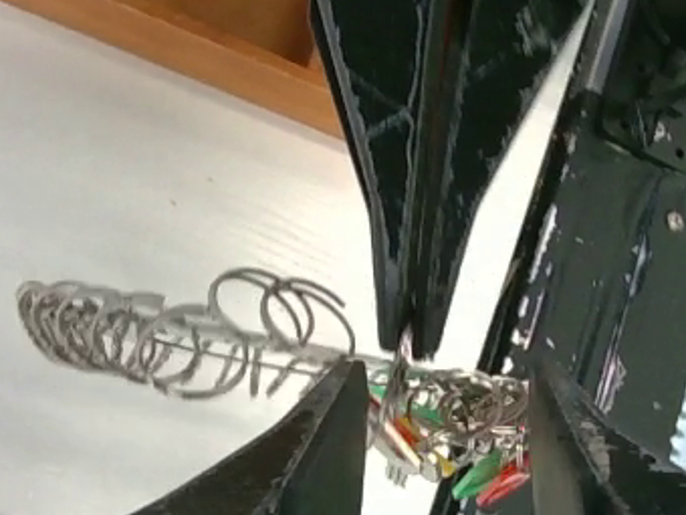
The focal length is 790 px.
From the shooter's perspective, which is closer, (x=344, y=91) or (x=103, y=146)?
(x=344, y=91)

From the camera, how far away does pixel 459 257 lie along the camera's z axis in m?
0.143

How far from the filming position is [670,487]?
0.082m

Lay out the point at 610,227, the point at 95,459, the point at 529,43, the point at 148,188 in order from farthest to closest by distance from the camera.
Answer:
1. the point at 610,227
2. the point at 148,188
3. the point at 95,459
4. the point at 529,43

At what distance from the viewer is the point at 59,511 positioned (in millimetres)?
357

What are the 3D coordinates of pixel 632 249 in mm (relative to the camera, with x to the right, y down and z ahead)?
(168, -5, 439)

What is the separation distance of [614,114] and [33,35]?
0.305 metres

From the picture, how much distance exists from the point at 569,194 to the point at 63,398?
279 mm

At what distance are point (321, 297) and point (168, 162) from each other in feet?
0.320

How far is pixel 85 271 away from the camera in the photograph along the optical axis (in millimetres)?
376

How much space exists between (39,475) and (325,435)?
0.291m

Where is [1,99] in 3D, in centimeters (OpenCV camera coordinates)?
(-15.3, -7.1, 38.0)

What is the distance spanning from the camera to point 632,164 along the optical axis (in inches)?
17.66

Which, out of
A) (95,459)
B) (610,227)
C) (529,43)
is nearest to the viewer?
(529,43)

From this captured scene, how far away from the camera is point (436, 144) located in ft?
0.406

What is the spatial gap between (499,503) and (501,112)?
0.322 metres

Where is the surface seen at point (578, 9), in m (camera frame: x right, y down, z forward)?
(0.032, -0.034, 0.104)

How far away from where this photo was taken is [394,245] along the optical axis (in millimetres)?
137

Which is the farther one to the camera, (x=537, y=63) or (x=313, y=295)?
(x=313, y=295)

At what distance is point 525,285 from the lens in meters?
0.423

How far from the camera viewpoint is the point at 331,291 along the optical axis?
15.74 inches

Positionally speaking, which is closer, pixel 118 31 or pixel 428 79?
pixel 428 79

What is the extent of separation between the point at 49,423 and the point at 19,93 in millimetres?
149
